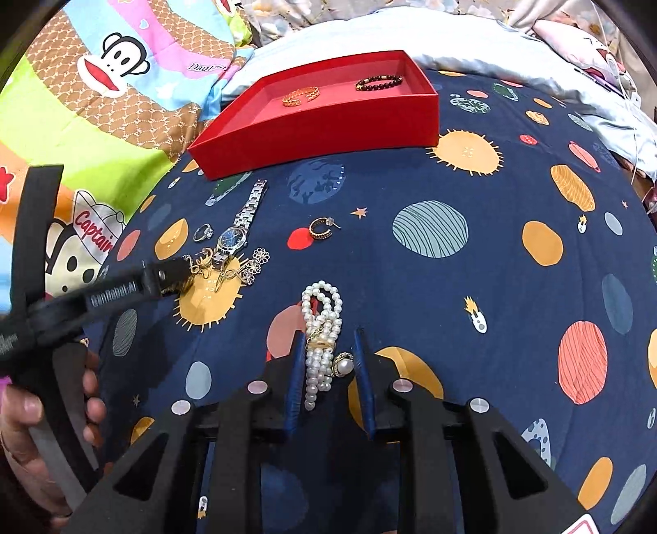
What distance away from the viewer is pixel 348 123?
180mm

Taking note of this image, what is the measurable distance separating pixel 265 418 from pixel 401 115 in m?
0.209

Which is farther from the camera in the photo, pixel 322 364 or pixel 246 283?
pixel 246 283

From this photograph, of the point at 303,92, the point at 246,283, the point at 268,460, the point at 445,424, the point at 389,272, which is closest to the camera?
the point at 445,424

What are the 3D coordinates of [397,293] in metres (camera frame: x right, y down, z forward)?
(0.037, 0.010, 0.135)

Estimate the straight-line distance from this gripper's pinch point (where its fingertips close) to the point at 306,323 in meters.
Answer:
0.018

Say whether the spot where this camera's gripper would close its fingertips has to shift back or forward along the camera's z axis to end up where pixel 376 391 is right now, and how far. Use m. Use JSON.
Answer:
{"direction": "back", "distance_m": 0.054}

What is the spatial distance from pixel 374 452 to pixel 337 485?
25 mm

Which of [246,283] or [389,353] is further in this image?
[246,283]

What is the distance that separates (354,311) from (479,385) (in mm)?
77

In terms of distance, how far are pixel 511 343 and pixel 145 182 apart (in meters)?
0.485

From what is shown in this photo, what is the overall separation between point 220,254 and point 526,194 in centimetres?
23.8

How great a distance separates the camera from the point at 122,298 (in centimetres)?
10.2

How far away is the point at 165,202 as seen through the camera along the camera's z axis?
0.268m

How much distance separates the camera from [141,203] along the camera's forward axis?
305 millimetres

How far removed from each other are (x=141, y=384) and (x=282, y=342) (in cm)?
13.0

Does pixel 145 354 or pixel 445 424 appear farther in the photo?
pixel 145 354

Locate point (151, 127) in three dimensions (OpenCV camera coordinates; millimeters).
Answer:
(-341, -285, 334)

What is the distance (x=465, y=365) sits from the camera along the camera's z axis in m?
0.106

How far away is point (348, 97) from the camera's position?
0.283m

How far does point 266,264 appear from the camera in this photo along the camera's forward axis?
170 mm

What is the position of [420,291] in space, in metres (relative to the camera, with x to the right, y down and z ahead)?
(0.049, 0.008, 0.132)

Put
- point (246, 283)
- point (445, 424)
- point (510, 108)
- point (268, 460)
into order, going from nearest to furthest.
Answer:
point (445, 424)
point (268, 460)
point (246, 283)
point (510, 108)

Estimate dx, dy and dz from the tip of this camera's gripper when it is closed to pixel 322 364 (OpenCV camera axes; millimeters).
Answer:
(-5, 6, -10)

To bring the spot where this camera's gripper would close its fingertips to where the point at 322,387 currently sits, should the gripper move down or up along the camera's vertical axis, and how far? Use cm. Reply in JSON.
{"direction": "down", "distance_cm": 1.8}

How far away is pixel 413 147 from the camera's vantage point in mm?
192

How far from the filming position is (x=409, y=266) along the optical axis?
14.1 cm
